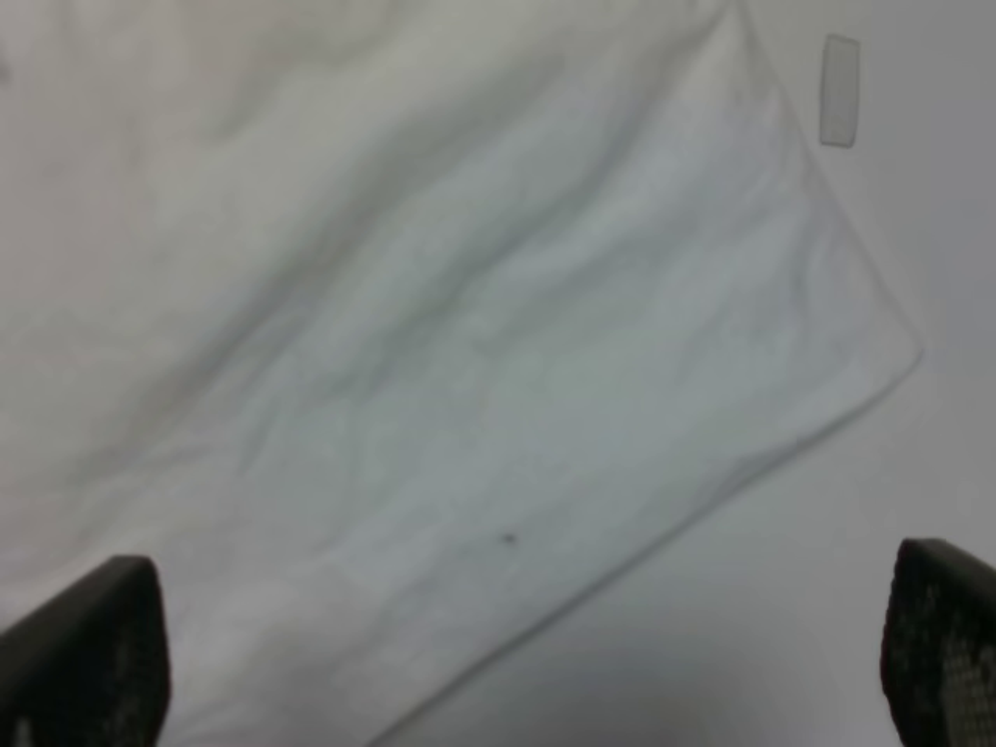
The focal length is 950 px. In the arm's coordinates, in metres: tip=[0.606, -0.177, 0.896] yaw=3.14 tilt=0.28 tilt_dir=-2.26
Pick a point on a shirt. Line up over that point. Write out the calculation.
Shirt: pixel (438, 344)
Spot straight below the gripper: (398, 386)
Offset right in the image ≈ 0.011 m
Offset up in the image ≈ 0.012 m
Image right, in the arm's axes = (cos(yaw), sin(yaw)) = (cos(3.14), sin(3.14)) = (-1.000, 0.002)
Image up, in the arm's axes = (-sin(yaw), cos(yaw)) = (-0.002, -1.000)
Move = offset right × image right + offset up × image up = 0.011 × (-1.000, 0.002) + 0.012 × (-0.002, -1.000) = (-0.011, -0.012) m
New position = tip + move = (0.606, -0.177) + (-0.011, -0.012) = (0.595, -0.189) m
Distance to move = √((-0.011)² + (-0.012)²) = 0.016 m
Lined up to begin with (within 0.02 m)? 0.016 < 0.02, so yes
